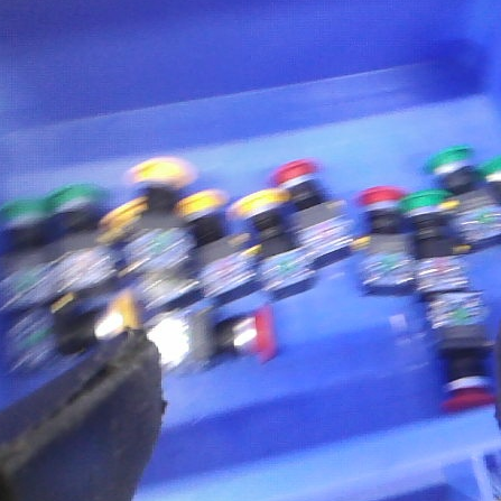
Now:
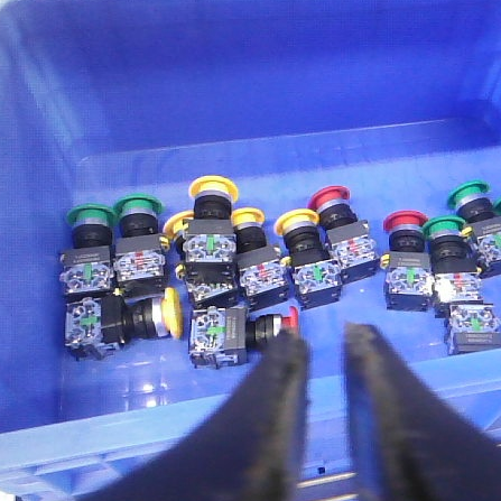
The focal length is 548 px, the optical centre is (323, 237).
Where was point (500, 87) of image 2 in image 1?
[485, 27]
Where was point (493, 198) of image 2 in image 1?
[479, 162]
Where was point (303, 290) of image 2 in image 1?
[273, 284]
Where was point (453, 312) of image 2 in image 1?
[436, 301]
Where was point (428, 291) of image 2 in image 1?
[409, 279]
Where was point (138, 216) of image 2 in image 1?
[78, 210]
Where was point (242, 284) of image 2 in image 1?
[205, 281]
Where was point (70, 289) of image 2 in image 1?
[8, 301]
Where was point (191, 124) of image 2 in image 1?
[131, 89]
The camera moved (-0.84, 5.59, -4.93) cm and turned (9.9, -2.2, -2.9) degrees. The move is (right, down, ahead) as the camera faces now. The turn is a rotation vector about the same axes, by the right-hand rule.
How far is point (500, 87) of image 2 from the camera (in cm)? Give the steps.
Same point in image 1: (485, 27)
Lens distortion: small
With the camera's turn undone = (485, 27) rotated by (-9.9, 2.2, 2.9) degrees = (508, 136)
Disparity in y = 136 − 87 = 49 px
Pixels from centre = 136 − 237 = -101 px
Depth = (focal length × move down − pixels from centre × move ahead) / disparity = (548 × 5.59 − (-101) × (-4.93)) / 49 = (3063.32 − 497.93) / 49 = 2565.39 / 49 = 52.4 cm
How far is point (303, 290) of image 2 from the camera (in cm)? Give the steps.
Same point in image 1: (273, 284)
Lens distortion: small
With the camera's turn undone = (273, 284) rotated by (-9.9, 2.2, 2.9) degrees = (288, 379)
Disparity in y = 379 − 290 = 89 px
Pixels from centre = 379 − 237 = 142 px
Depth = (focal length × move down − pixels from centre × move ahead) / disparity = (548 × 5.59 − 142 × (-4.93)) / 89 = (3063.32 − (-700.06)) / 89 = 3763.38 / 89 = 42.3 cm
